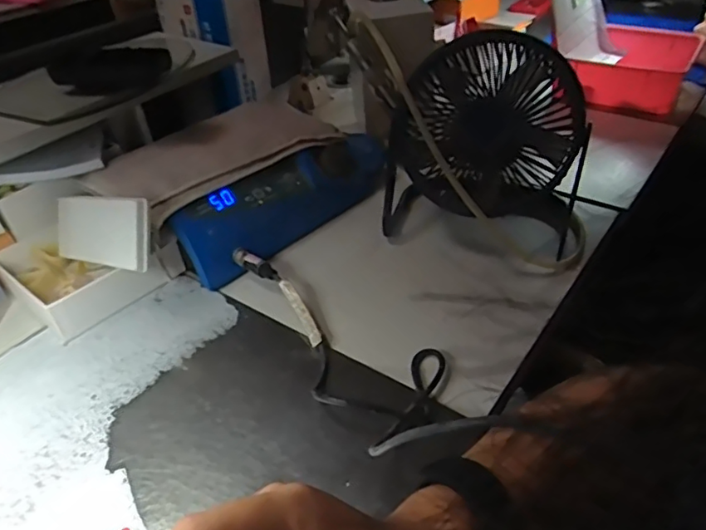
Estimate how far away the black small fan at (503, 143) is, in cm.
53.2
